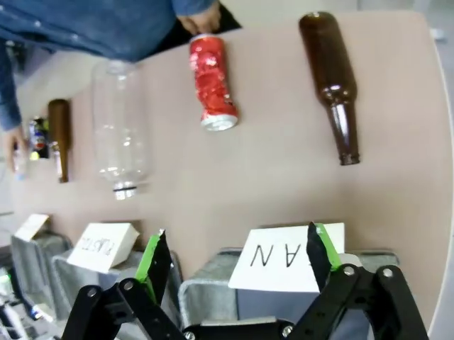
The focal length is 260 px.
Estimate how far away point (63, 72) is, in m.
1.860
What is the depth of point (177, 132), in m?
0.406
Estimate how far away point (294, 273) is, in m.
0.261
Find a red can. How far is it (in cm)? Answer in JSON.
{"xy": [211, 83], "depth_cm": 33.0}
